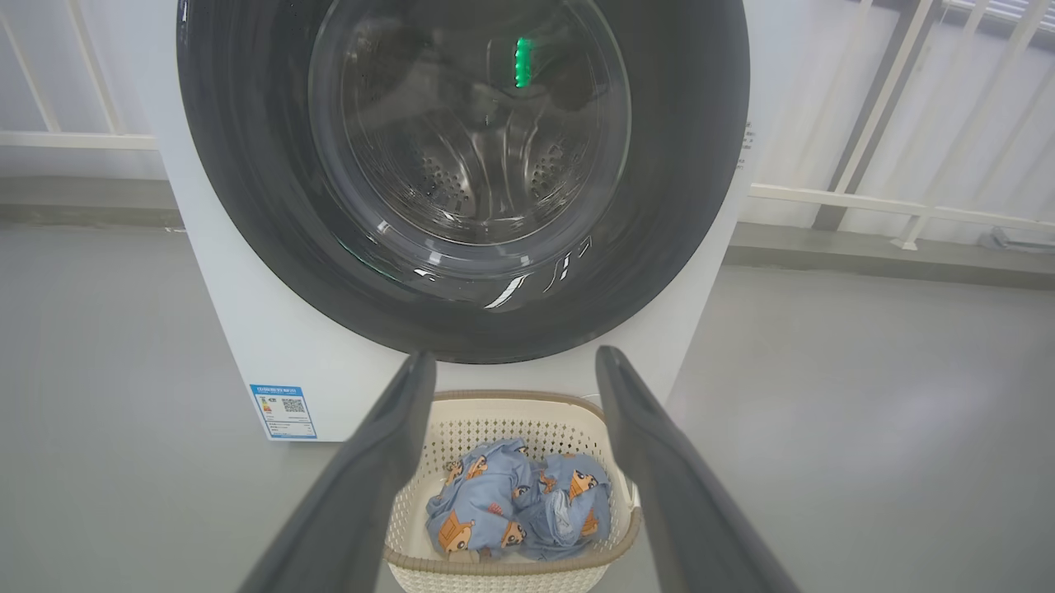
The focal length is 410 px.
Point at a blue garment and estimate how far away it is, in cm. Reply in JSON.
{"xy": [565, 520], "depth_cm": 45.8}
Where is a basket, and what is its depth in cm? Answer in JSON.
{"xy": [478, 417], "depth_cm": 57.9}
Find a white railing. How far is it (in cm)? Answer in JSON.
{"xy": [119, 142], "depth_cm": 116.5}
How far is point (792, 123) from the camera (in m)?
1.28
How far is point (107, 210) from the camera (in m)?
1.15
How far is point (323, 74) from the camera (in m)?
0.36
